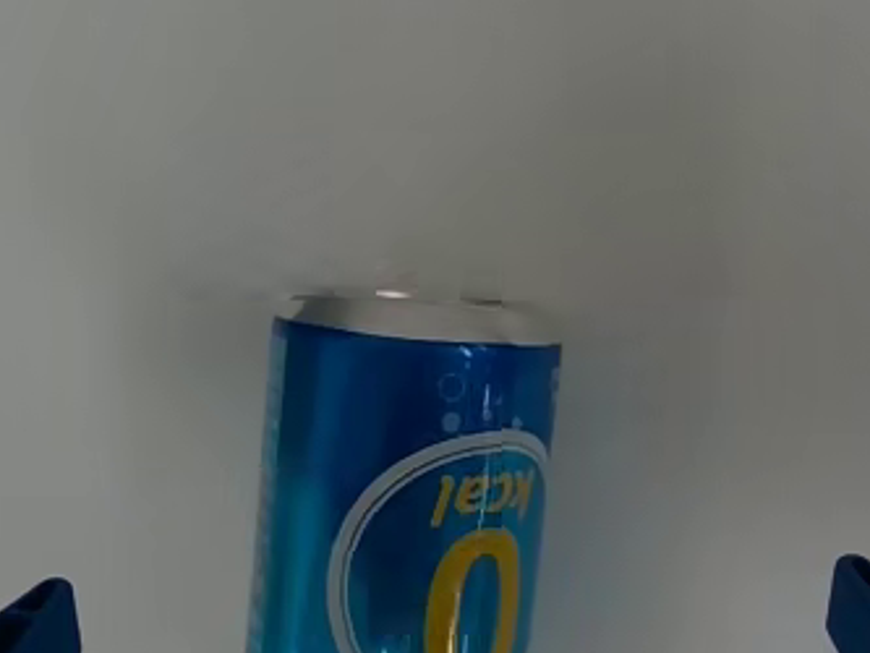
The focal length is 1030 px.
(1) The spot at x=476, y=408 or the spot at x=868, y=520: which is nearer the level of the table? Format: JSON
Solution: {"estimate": "spot at x=868, y=520"}
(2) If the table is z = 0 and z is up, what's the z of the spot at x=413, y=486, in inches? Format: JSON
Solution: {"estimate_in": 2.0}
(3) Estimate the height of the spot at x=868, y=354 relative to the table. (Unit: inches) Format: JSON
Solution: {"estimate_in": 0.0}
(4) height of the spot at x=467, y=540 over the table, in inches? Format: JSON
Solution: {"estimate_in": 1.8}
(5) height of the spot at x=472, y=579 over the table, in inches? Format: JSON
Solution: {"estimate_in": 1.8}
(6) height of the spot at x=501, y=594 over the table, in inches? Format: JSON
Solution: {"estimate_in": 1.6}
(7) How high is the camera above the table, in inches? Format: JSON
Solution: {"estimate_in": 8.2}
